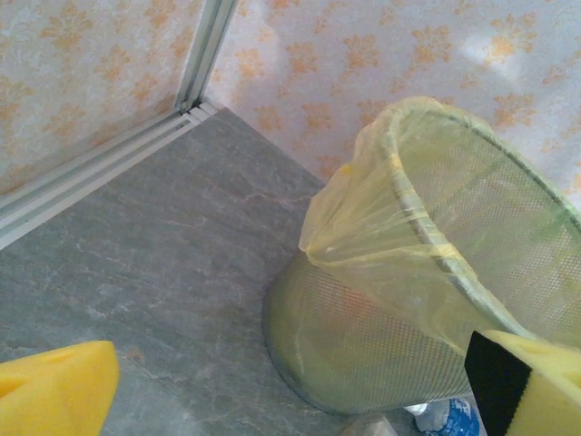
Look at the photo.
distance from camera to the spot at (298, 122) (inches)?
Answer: Maybe 24 inches.
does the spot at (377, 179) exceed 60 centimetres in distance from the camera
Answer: No.
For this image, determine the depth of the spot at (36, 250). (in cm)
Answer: The depth is 37 centimetres.
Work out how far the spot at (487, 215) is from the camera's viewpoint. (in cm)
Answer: Looks like 42 centimetres.
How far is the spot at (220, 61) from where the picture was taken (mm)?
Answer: About 617 millimetres from the camera.
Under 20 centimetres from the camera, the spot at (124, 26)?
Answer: No.
